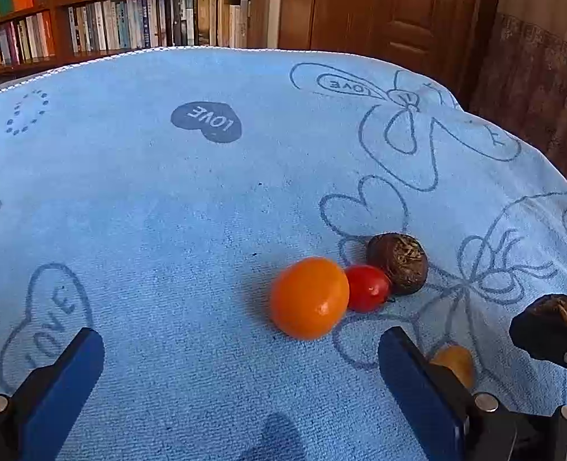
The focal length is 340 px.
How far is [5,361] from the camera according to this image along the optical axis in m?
0.12

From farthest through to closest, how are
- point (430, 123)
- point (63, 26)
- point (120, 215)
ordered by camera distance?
point (63, 26)
point (430, 123)
point (120, 215)

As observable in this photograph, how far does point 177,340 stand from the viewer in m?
0.16

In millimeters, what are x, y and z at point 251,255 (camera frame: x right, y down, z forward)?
(-19, 14, 201)

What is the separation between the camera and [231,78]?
0.37 meters

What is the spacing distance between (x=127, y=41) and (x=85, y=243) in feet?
4.15

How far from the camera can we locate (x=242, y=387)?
145 millimetres

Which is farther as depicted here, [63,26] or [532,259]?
[63,26]

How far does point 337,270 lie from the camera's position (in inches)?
6.62

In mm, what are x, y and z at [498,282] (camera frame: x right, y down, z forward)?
(158, 36, 214)

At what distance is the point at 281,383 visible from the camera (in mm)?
150

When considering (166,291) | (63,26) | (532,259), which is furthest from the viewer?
(63,26)

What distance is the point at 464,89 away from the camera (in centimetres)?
122.9

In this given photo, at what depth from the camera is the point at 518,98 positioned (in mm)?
856

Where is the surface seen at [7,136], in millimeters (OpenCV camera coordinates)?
(-279, -100, 260)

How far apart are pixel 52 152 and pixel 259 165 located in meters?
0.18

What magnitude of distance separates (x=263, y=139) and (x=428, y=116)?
0.693 feet

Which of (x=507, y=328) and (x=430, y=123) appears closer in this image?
(x=507, y=328)

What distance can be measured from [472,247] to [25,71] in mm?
1791

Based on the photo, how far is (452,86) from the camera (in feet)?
4.05

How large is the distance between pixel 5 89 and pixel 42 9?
117.2 centimetres

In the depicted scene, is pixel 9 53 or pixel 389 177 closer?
pixel 389 177

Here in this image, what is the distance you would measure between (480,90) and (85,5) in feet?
5.06
